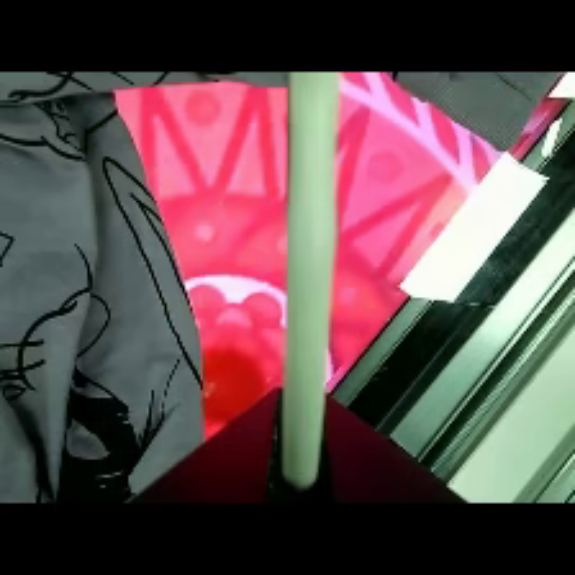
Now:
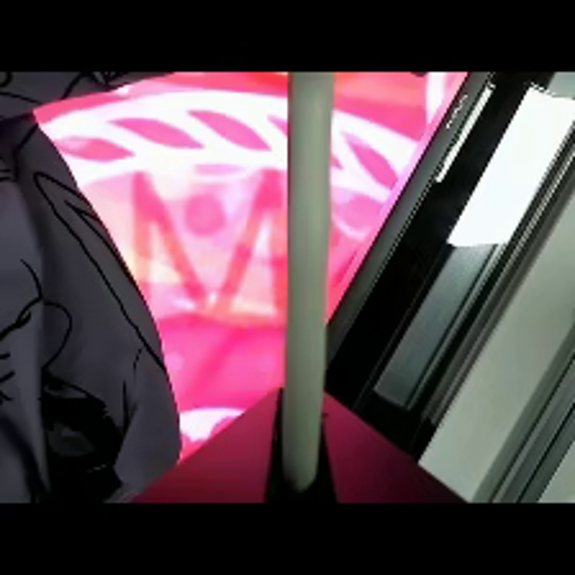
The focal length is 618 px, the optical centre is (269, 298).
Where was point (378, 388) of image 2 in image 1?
[395, 435]
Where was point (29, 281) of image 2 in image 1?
[81, 269]
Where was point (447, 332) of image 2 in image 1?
[471, 391]
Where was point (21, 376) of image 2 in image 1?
[52, 366]
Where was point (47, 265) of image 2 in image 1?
[99, 255]
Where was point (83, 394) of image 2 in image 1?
[108, 395]
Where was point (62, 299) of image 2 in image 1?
[106, 292]
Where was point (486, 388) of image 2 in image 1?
[500, 452]
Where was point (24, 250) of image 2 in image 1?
[81, 235]
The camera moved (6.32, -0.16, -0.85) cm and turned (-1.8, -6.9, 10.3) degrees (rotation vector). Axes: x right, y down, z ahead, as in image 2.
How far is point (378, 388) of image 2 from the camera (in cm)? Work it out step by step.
In image 1: (395, 435)
Lens distortion: small
Corrected for the turn = (395, 435) rotated by (1.8, 6.9, -10.3) degrees = (495, 387)
Disparity in x = 495 − 378 = 117 px
Pixels from centre = 495 − 269 = 226 px
Depth = (focal length × move right − pixels from centre × move ahead) ÷ disparity = (618 × 6.32 − 226 × (-0.85)) ÷ 117 = (3905.76 − (-192.1)) ÷ 117 = 4097.86 ÷ 117 = 35.0 cm
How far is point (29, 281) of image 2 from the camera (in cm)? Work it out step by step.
In image 1: (81, 269)
Lens distortion: small
Corrected for the turn = (81, 269) rotated by (1.8, 6.9, -10.3) degrees = (155, 277)
Disparity in x = 155 − 29 = 126 px
Pixels from centre = 155 − 269 = -114 px
Depth = (focal length × move right − pixels from centre × move ahead) ÷ disparity = (618 × 6.32 − (-114) × (-0.85)) ÷ 126 = (3905.76 − 96.9) ÷ 126 = 3808.86 ÷ 126 = 30.2 cm
